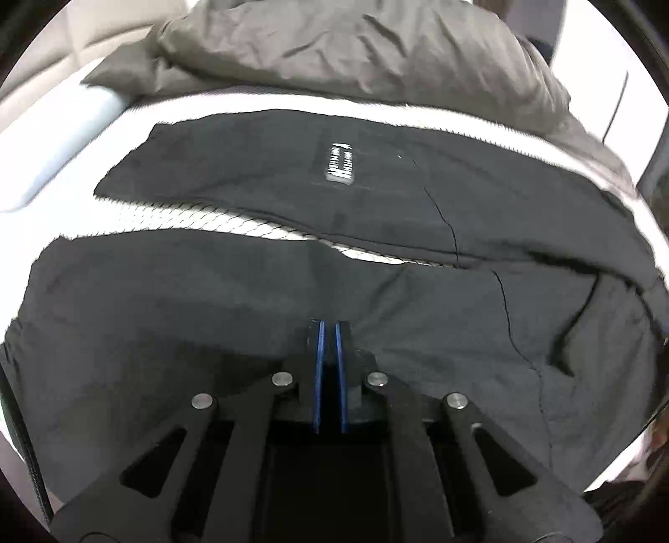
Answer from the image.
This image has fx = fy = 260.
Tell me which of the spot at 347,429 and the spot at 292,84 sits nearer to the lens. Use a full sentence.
Between the spot at 347,429 and the spot at 292,84, the one closer to the camera is the spot at 347,429.
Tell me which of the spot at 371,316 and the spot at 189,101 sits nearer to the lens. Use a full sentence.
Between the spot at 371,316 and the spot at 189,101, the one closer to the camera is the spot at 371,316.
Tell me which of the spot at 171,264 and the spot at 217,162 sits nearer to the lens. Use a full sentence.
Between the spot at 171,264 and the spot at 217,162, the one closer to the camera is the spot at 171,264.
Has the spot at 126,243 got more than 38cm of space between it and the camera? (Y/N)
N
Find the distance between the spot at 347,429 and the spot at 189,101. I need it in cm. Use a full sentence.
The segment joining the spot at 347,429 and the spot at 189,101 has a length of 60.1cm.
